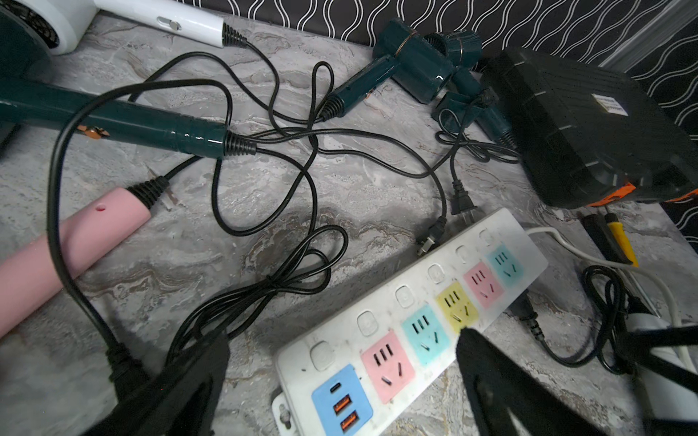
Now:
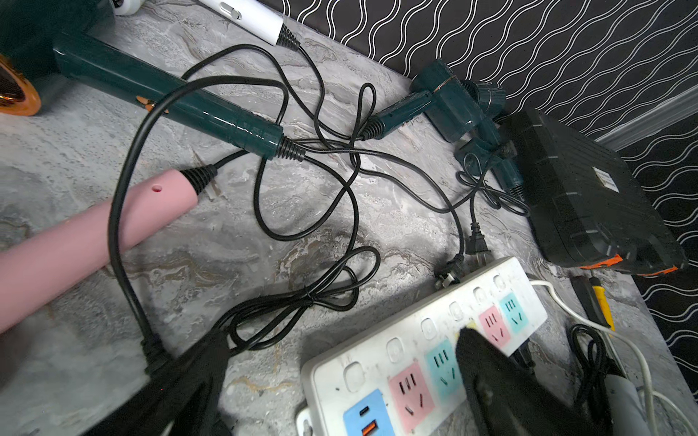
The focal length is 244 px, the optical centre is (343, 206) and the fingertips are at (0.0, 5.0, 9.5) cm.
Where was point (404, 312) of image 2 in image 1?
[378, 284]
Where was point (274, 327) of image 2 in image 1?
[238, 320]
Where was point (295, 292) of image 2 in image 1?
[259, 283]
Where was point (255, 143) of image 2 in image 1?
[201, 146]
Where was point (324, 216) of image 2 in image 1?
[283, 204]
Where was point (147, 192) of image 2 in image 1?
[91, 213]
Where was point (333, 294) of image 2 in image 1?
[302, 278]
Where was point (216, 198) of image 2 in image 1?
[173, 207]
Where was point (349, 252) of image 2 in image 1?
[310, 235]
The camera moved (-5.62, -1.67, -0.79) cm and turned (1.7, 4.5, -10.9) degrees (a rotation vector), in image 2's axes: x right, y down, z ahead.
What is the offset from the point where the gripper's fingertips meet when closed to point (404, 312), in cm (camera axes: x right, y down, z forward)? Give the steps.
Same point in image 1: (378, 284)
Lens distortion: small
Corrected for the turn = (378, 284) rotated by (-1.7, -4.5, 10.9) degrees = (343, 295)
Disparity in x = 343 - 404 = -61 px
Pixels from centre = 343 - 343 = 0 px
Depth = (focal length × move right - pixels from centre × move ahead) / disparity = (244 × (-5.62) - 0 × (-0.79)) / (-61) = (-1371.28 - 0) / (-61) = -1371.28 / (-61) = 22.5 cm
Right of the camera ≈ 5.6 cm
Down from the camera ≈ 9.2 cm
Offset = (right, down, depth) - fingertips = (5.6, 9.2, 22.5) - (0.0, 5.0, 9.5) = (5.6, 4.2, 13.0) cm
Would the fingertips close on that exact spot? no
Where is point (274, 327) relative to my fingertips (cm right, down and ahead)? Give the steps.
Same point in image 1: (238, 320)
Lens distortion: small
Corrected for the turn = (238, 320) rotated by (-1.7, -4.5, 10.9) degrees = (191, 309)
Disparity in x = 191 - 274 = -83 px
Pixels from centre = 191 - 343 = -152 px
Depth = (focal length × move right - pixels from centre × move ahead) / disparity = (244 × (-5.62) - (-152) × (-0.79)) / (-83) = (-1371.28 - 120.08) / (-83) = -1491.36 / (-83) = 18.0 cm
Right of the camera ≈ -5.1 cm
Down from the camera ≈ 8.4 cm
Offset = (right, down, depth) - fingertips = (-5.1, 8.4, 18.0) - (0.0, 5.0, 9.5) = (-5.1, 3.4, 8.5) cm
Would the fingertips close on that exact spot? no
